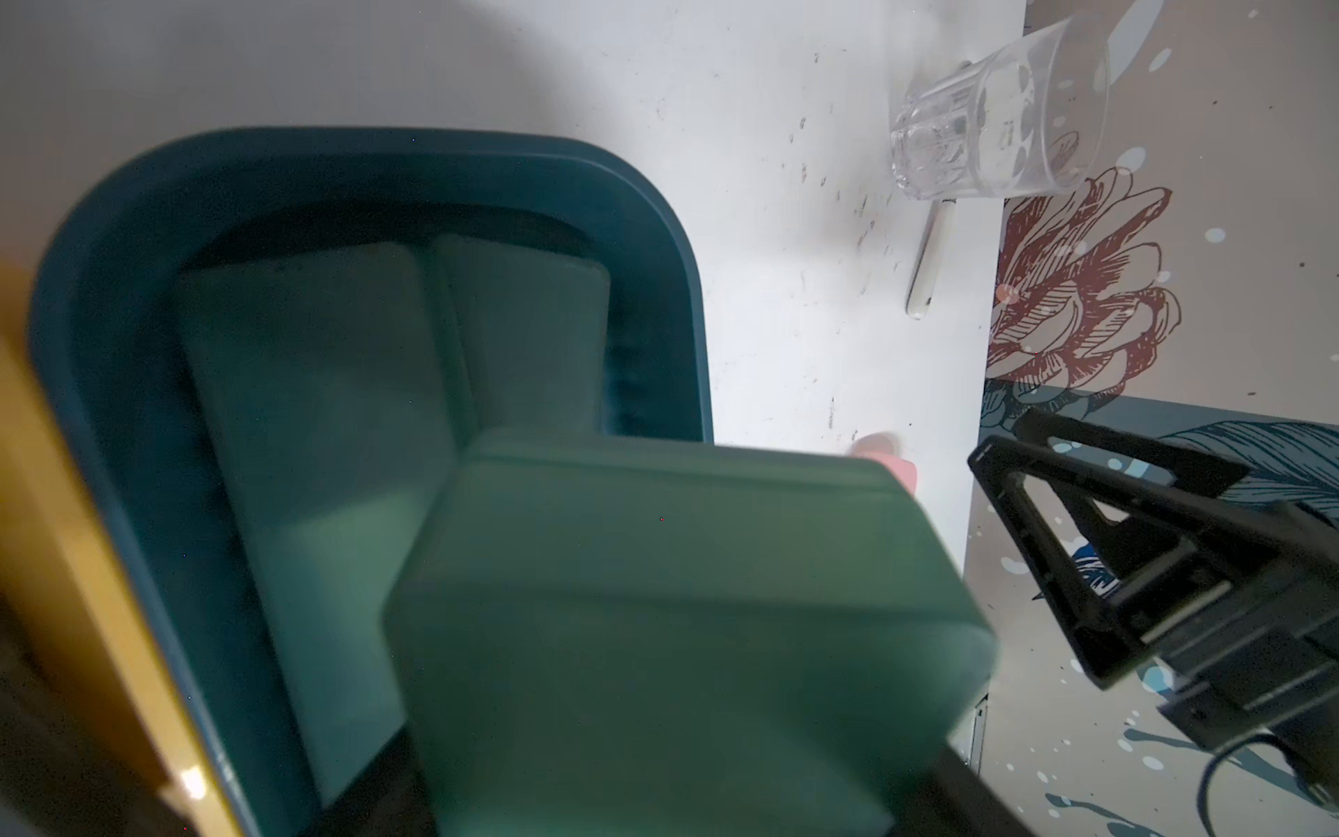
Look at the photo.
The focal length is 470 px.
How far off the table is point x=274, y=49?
around 0.0 centimeters

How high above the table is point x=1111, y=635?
around 17.4 centimeters

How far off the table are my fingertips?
around 13.7 centimeters

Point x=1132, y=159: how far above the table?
around 5.7 centimeters

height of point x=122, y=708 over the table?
around 6.7 centimeters

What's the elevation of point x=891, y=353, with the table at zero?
around 0.0 centimeters

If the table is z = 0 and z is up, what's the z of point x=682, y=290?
around 6.6 centimeters

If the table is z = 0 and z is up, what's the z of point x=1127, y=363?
around 7.6 centimeters

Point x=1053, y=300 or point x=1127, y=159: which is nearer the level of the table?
point x=1053, y=300

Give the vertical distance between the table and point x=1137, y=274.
around 7.3 centimeters

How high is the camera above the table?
around 20.6 centimeters

